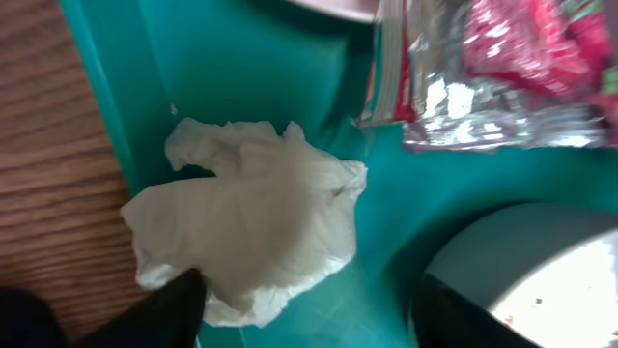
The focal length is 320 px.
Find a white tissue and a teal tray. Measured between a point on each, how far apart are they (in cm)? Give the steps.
White tissue: at (254, 223), depth: about 8.8 cm
Teal tray: at (237, 59), depth: about 10.8 cm
Offset across the image: about 5.4 cm
Depth offset = 10.8 - 8.8 = 2.0 cm
Straight-line distance = sqrt(offset across the image^2 + depth offset^2) = sqrt(5.4^2 + 2.0^2) = 5.8 cm
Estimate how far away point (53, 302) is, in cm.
12.7
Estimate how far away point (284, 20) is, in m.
0.106
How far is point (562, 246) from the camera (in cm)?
8.2
